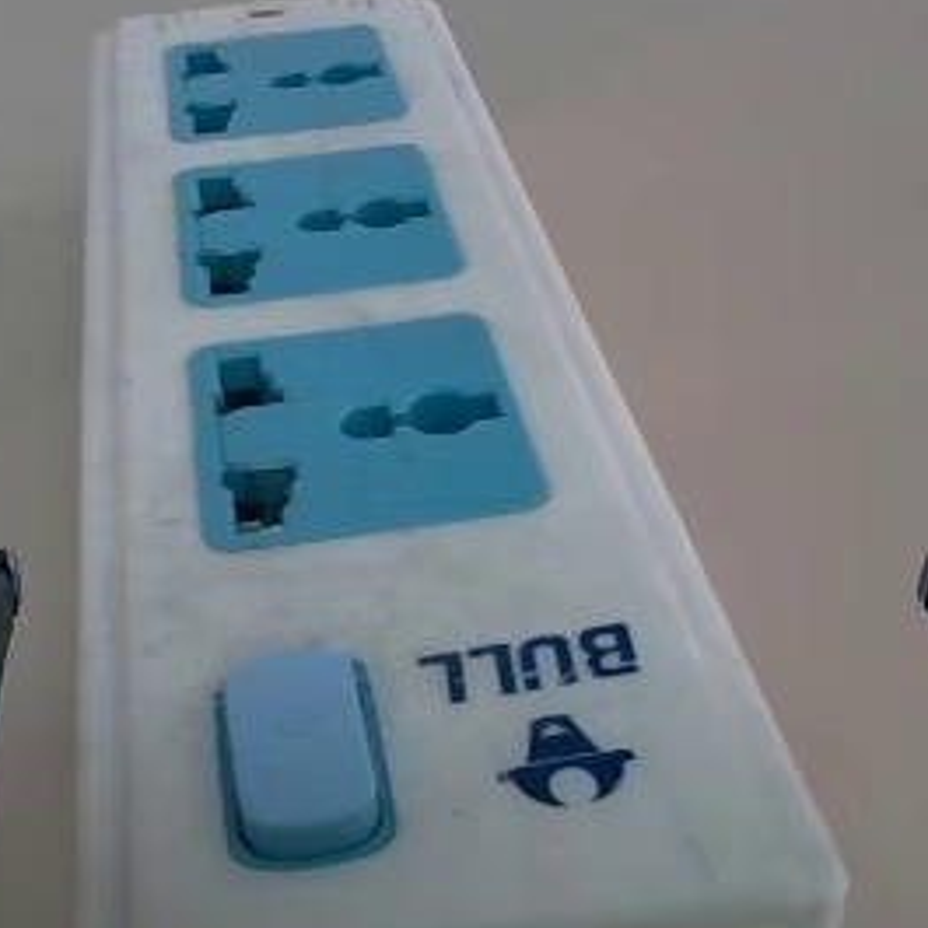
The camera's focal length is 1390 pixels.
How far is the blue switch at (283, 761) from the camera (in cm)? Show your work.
Physical span ≈ 1.1 cm
Endpoints: (223, 770), (379, 747)
Span in pixels = √((379 - 223)² + (770 - 747)²) = 158 px
Depth = focal length × physical span / span in pixels = 1390 × 1.1 / 158 = 9.7 cm
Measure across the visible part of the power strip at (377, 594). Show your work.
Physical span ≈ 5.5 cm
Endpoints: (82, 733), (650, 466)
Span in pixels = √((650 - 82)² + (733 - 466)²) = 628 px
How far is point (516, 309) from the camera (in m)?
0.145
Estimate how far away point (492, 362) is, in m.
0.138
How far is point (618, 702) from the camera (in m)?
0.105
